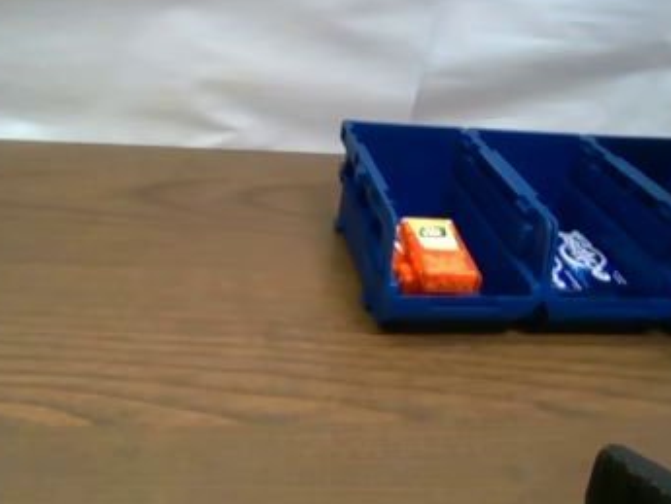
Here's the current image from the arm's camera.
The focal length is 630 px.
### Is pixel (214,471) located more distant from the camera compared to pixel (500,380)? (Y/N)
N

### Looking at this photo, what's the depth of pixel (434,374)?
It's roughly 15.0 inches from the lens.

### How far back from the lens is pixel (339,394)?
It's 13.9 inches away.

